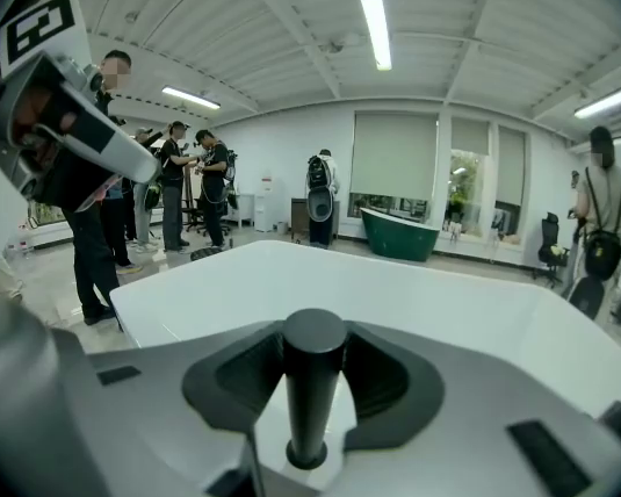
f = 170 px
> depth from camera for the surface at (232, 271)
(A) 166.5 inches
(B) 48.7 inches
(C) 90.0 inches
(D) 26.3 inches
(D)
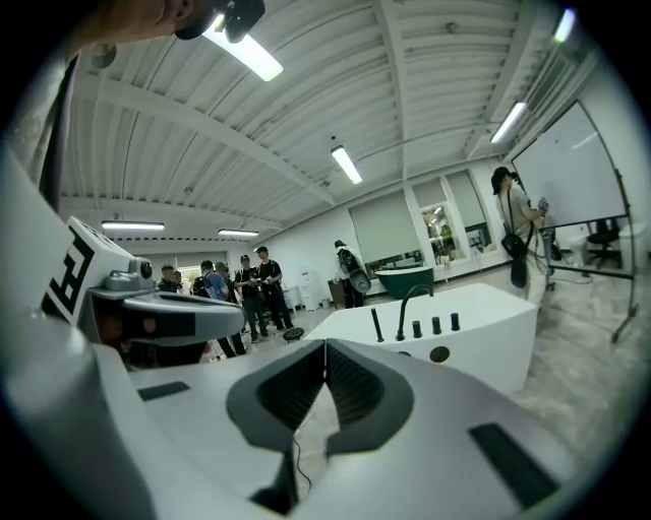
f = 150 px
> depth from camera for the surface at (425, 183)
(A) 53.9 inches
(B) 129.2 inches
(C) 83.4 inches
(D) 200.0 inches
(B)
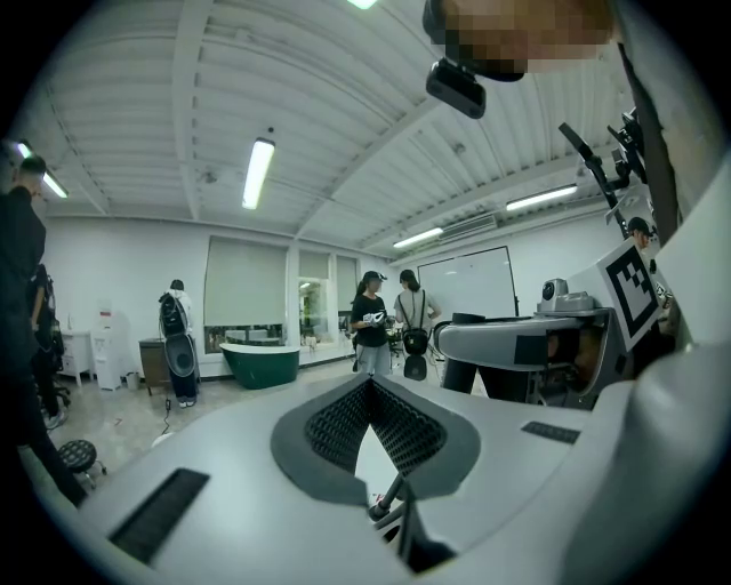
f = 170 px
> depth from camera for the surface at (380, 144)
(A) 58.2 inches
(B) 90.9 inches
(A)
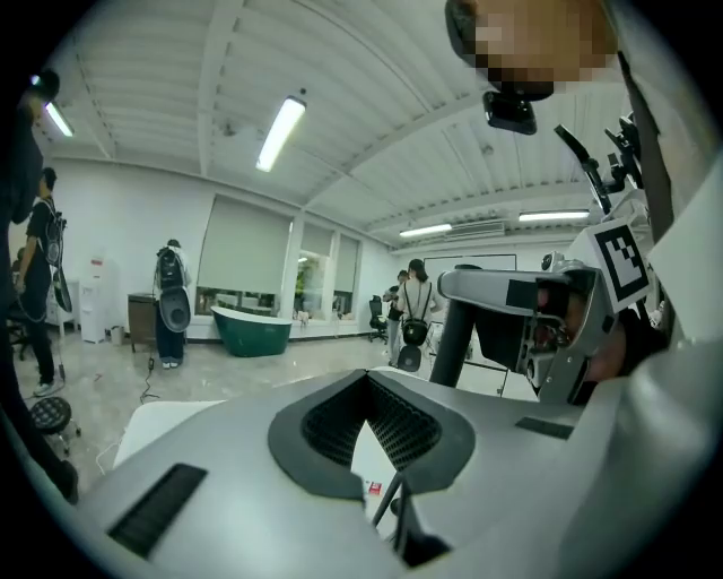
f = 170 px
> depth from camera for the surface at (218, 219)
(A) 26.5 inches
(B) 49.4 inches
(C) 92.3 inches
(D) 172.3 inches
(C)
